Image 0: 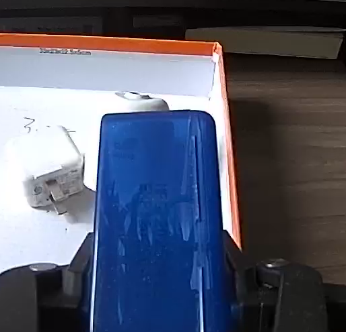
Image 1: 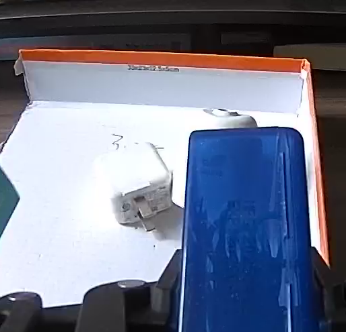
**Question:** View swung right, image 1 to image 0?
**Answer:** yes

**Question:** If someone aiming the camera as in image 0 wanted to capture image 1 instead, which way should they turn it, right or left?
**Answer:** left

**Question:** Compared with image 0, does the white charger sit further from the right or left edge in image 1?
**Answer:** left

